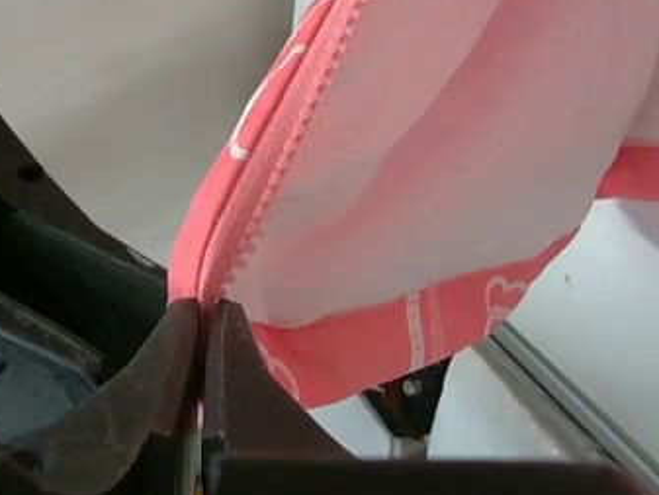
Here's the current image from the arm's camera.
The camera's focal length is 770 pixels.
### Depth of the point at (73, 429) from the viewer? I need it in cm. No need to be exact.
8 centimetres

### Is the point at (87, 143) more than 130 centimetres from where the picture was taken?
No

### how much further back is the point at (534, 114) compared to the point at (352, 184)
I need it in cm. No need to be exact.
4 centimetres

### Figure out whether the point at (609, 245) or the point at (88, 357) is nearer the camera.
The point at (88, 357)

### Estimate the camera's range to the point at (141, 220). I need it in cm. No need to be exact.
79 centimetres

